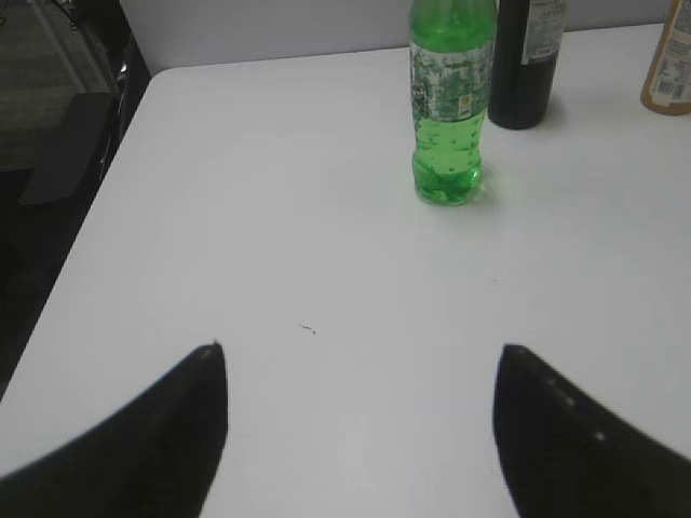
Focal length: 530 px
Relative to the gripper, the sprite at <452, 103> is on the right.
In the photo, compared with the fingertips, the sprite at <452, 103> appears higher.
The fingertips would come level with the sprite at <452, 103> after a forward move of 29.6 cm.
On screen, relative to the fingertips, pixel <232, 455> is lower.
